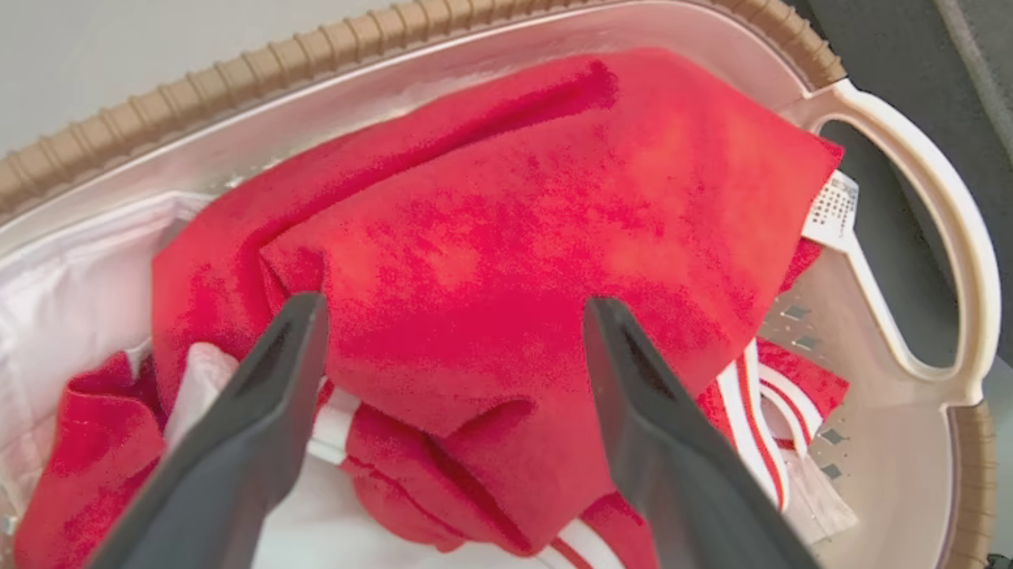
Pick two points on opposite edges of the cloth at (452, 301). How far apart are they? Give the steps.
True size ≈ 12.3 cm
Edge pixels: (353, 480), (589, 56)
Size in the image = √((589 − 353)² + (480 − 56)²) = 485 px
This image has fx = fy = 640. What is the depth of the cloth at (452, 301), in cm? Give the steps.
Depth = focal length × true size / size in the image = 640 × 12.3 / 485 = 16.2 cm
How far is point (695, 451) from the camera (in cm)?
7.5
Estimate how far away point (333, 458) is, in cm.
15.5
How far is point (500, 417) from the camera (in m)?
0.151
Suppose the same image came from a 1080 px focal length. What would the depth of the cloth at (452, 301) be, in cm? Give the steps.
Depth = focal length × true size / size in the image = 1080 × 12.3 / 485 = 27.4 cm
